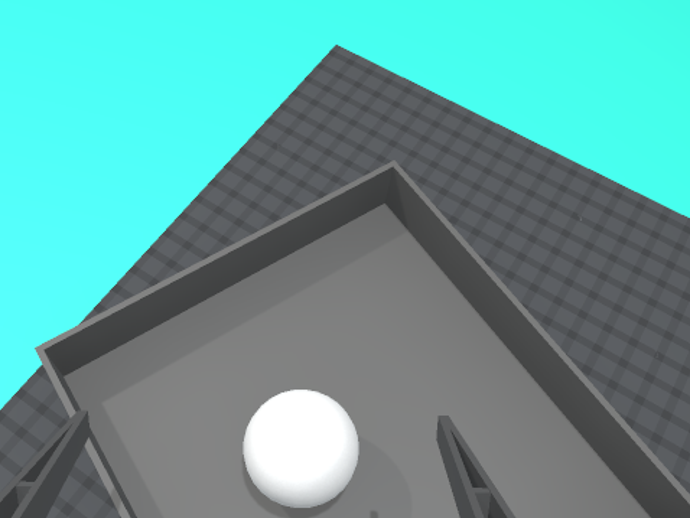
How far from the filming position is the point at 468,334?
290mm

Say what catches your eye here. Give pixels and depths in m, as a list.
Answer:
- tray (396, 364): 0.281 m
- ball (300, 449): 0.221 m

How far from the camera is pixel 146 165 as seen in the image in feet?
1.067

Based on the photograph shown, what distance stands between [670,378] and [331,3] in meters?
0.254

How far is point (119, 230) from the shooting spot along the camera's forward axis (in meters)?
0.306

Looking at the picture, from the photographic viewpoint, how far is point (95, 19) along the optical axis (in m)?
0.371

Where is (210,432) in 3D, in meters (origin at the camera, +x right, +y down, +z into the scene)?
(-0.051, 0.065, 0.260)

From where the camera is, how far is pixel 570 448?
26.9 centimetres

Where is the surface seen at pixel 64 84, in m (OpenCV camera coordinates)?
(-0.140, -0.087, 0.347)

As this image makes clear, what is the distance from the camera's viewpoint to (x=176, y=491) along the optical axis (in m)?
0.248

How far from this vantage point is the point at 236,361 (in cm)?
27.6

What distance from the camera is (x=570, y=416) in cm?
27.2

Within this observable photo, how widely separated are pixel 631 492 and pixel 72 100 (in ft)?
0.986
